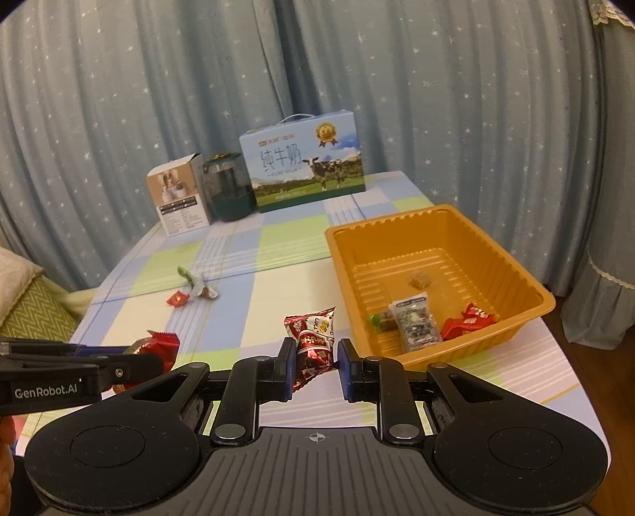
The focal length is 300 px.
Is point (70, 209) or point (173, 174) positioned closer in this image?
point (173, 174)

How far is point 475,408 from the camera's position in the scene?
61 millimetres

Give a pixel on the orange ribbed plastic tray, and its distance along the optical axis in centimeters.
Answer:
(528, 302), 26.9 centimeters

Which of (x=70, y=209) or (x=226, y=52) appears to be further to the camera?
(x=70, y=209)

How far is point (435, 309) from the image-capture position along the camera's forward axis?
364mm

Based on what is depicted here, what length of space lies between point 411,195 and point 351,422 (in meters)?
0.545

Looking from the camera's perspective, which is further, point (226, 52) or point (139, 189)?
point (139, 189)

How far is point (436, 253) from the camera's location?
0.459 meters

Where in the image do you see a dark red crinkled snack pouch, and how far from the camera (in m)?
[312,345], 0.141 m

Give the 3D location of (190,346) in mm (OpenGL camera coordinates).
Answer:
(-183, -103, -394)

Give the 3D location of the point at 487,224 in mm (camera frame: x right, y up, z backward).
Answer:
(713, 211, -1092)

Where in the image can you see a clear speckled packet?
(415,324)

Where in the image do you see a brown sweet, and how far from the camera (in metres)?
[421,280], 0.396 metres

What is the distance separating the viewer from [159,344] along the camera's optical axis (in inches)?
6.98

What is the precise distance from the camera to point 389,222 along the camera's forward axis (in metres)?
0.452

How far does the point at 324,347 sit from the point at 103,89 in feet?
3.638

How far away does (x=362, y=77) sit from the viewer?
2.387 feet

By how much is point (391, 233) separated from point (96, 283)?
52.00 inches

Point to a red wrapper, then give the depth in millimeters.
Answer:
(468,321), 297 millimeters

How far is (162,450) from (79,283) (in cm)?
155.6

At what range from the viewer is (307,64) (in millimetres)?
684

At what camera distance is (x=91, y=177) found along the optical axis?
0.817 metres
